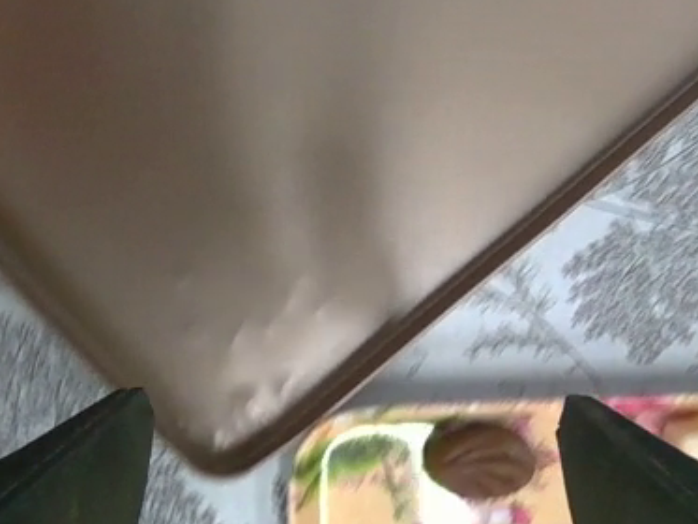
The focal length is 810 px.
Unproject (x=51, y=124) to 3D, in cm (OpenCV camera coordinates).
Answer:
(-8.9, -4.1, 24.7)

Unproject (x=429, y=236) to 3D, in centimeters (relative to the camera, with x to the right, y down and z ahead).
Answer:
(2.6, -0.8, 25.8)

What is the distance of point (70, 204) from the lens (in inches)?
9.85

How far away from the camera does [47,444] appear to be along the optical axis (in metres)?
0.11

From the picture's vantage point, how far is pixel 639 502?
103mm

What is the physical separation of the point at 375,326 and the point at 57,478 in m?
0.17

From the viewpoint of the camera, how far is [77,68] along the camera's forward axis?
246mm

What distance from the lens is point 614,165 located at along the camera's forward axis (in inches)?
10.11

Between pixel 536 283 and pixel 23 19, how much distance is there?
0.581 ft

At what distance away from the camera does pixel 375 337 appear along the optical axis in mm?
261

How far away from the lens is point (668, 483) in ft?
0.32

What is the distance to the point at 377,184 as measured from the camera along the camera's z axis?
10.06 inches

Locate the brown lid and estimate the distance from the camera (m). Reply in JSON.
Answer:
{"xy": [322, 94], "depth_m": 0.252}

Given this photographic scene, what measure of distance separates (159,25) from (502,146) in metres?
0.11

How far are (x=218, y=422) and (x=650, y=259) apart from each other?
0.499ft
